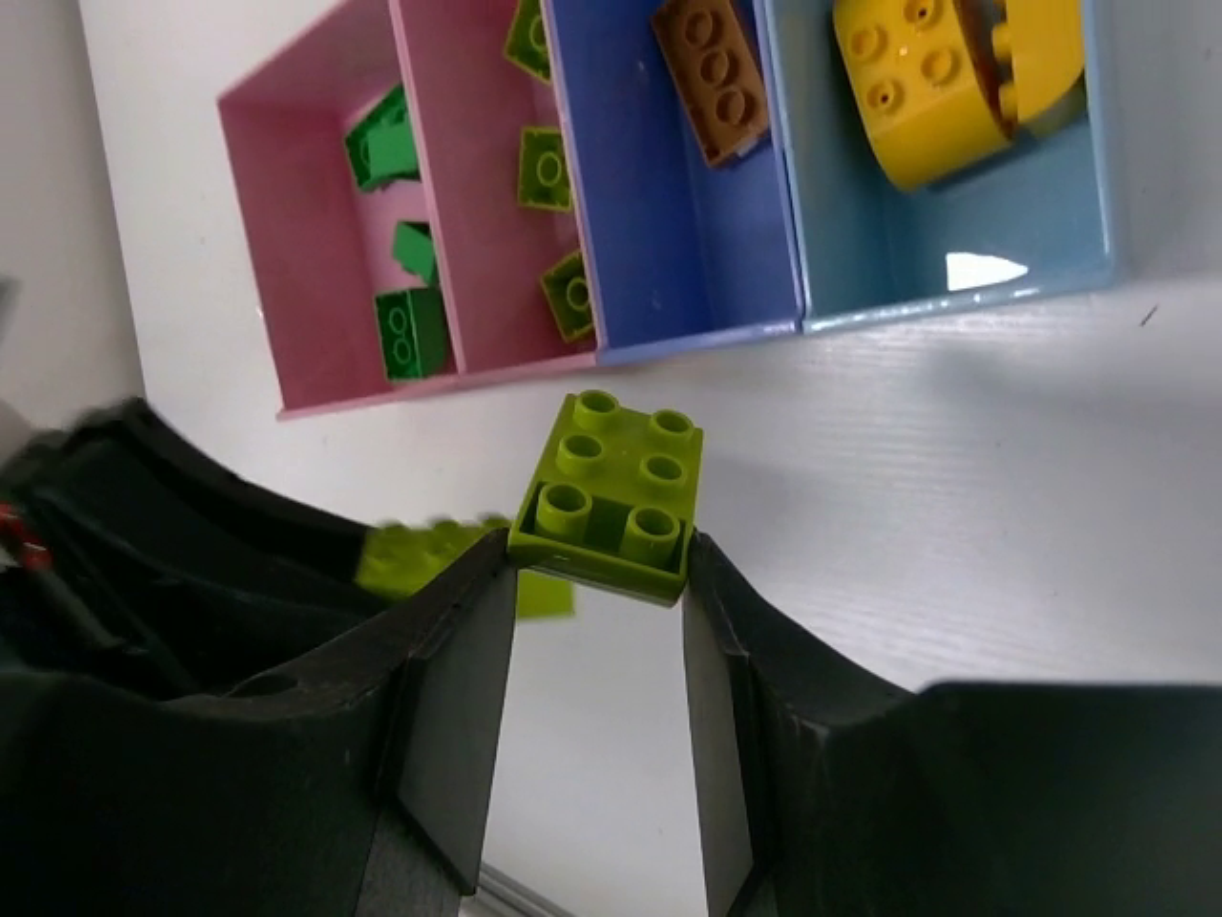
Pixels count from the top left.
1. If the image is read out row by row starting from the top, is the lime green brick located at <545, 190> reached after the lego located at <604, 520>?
No.
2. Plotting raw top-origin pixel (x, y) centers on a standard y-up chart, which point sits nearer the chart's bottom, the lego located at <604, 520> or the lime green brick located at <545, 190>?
The lime green brick.
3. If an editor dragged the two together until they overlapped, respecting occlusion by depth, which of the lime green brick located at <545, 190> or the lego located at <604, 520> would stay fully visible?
The lego.
